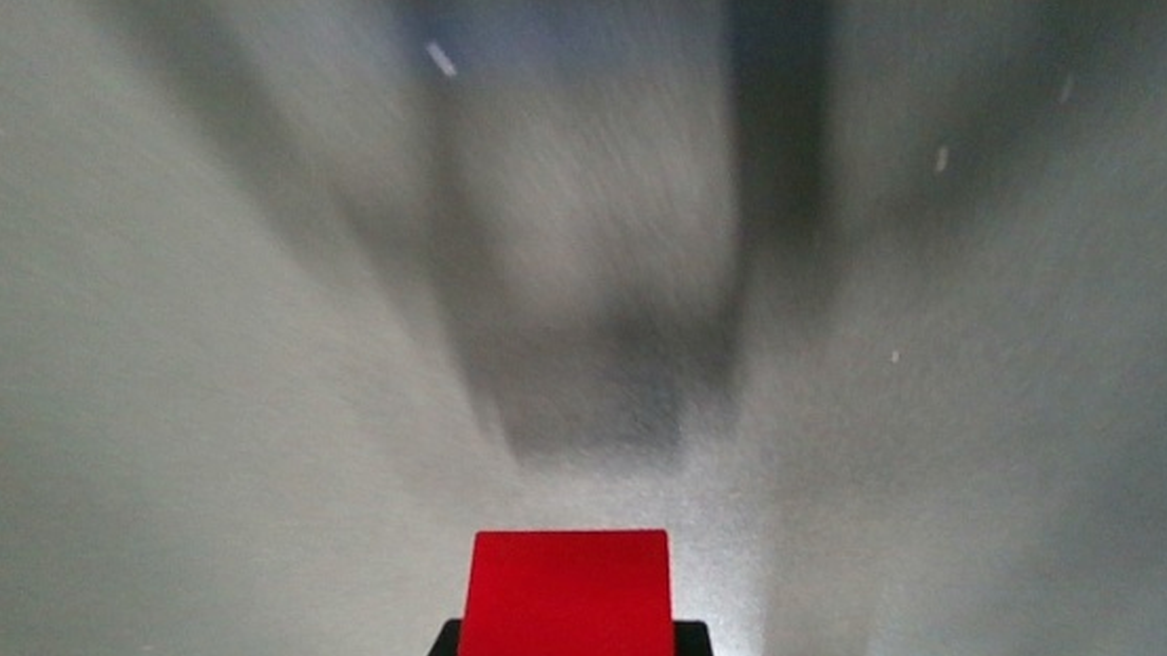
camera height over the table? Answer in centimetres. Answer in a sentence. The lens's height over the table is 9.8cm.
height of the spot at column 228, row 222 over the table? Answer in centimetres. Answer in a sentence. Relative to the table, the height of the spot at column 228, row 222 is 0.0cm.
